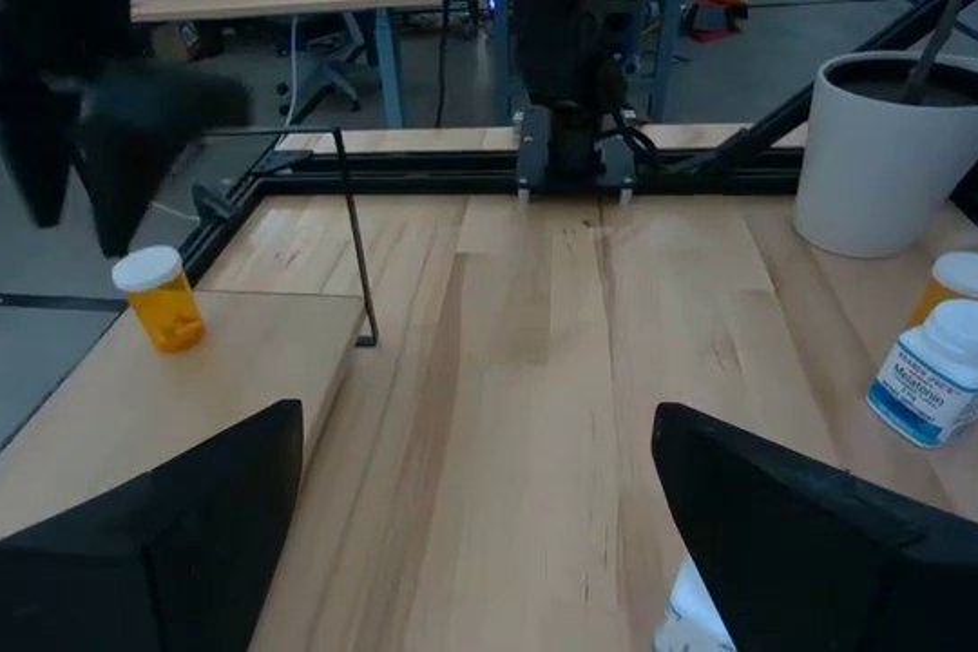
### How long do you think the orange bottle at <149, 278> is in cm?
7.4 cm.

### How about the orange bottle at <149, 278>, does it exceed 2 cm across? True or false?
True.

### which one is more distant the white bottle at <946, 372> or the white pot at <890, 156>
The white pot.

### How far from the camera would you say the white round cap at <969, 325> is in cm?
32.5 cm.

